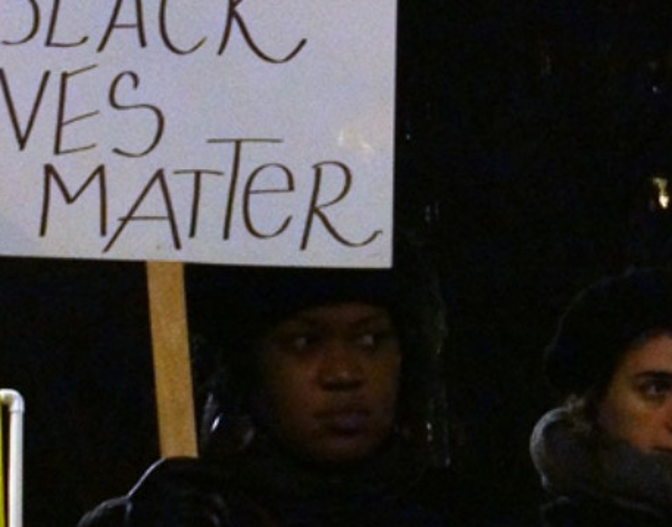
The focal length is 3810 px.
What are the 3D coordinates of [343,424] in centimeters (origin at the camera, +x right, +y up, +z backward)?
(1, -19, -439)

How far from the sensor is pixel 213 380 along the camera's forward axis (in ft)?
15.2

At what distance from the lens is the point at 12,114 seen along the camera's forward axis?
4.74 m

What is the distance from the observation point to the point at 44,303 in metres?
7.63

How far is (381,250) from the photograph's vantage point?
15.5ft

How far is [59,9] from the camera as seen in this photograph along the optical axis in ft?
15.8

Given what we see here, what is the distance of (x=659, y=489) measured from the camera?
15.8 ft

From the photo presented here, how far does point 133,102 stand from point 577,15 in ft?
10.0

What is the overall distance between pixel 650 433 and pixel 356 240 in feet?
1.93

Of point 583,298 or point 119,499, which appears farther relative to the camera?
point 583,298

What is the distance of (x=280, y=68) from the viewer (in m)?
4.86

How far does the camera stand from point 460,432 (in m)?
7.74

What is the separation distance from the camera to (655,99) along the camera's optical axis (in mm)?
7804

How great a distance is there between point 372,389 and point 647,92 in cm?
344

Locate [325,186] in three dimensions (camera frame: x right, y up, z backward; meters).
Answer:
(-0.01, 0.10, -4.77)

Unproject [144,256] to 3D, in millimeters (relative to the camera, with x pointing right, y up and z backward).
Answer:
(-237, 8, -4735)

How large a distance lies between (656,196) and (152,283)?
3.20m

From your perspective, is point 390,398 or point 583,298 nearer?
point 390,398

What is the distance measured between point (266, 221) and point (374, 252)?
142 mm

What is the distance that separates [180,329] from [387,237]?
0.95 feet
